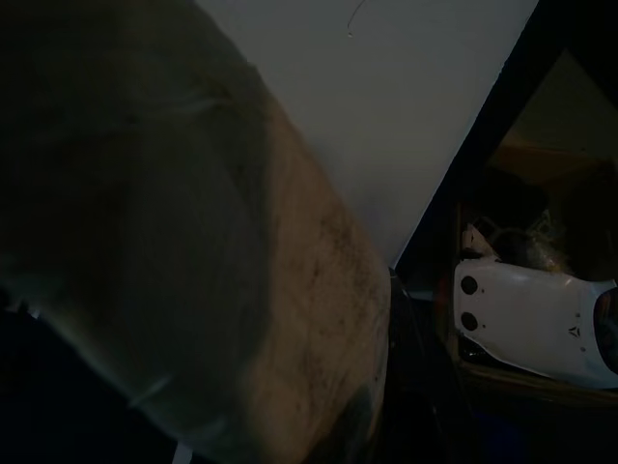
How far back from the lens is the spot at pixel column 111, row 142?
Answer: ~7.0 cm
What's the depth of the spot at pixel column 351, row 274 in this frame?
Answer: ~6.7 cm
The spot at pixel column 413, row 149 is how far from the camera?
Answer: ~41.0 cm
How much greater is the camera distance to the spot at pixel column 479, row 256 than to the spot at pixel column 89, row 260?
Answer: ~66.7 cm
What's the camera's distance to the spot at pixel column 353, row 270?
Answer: ~6.7 cm
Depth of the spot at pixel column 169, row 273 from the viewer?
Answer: ~6.9 cm
